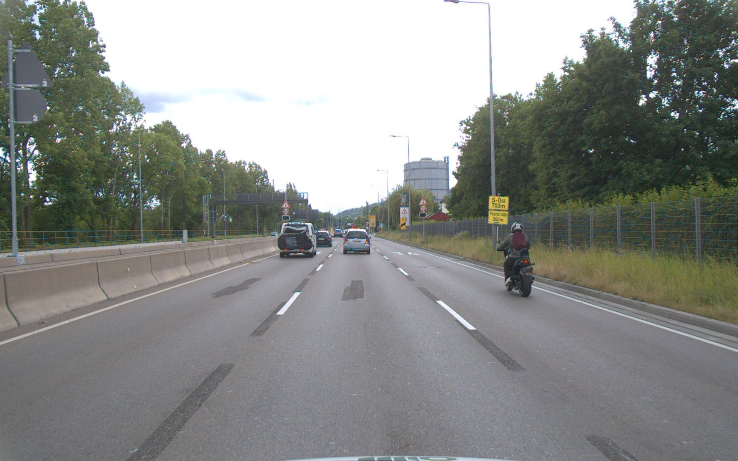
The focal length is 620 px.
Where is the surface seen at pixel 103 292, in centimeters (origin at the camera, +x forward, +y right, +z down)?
(1292, -565, 130)

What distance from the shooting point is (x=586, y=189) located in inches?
1459

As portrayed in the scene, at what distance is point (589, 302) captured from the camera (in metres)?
13.5

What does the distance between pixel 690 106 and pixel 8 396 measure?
41658mm

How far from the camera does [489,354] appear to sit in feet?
25.3

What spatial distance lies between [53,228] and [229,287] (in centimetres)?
4797

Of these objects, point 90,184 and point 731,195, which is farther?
point 90,184

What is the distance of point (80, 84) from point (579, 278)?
138 ft

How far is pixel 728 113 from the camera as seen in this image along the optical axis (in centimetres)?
3383

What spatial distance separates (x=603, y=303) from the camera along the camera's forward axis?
43.2 feet

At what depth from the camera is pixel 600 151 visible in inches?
1388

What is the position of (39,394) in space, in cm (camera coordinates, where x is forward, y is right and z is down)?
(565, -306, 145)

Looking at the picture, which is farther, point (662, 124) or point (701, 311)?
point (662, 124)

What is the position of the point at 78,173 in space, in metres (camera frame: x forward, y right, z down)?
(57.85, -27.66, -4.78)

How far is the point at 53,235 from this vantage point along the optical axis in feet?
190

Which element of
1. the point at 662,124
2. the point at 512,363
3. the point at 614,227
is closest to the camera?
the point at 512,363

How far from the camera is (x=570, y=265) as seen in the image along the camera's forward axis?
1869 centimetres

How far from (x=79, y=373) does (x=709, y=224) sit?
16.6m

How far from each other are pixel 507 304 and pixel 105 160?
59.1 m

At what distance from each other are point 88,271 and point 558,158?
33.1 m

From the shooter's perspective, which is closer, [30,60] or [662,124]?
[30,60]

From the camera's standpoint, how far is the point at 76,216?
58.1m

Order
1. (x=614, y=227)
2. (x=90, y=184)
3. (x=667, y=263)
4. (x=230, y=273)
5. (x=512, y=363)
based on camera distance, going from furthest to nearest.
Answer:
1. (x=90, y=184)
2. (x=614, y=227)
3. (x=230, y=273)
4. (x=667, y=263)
5. (x=512, y=363)
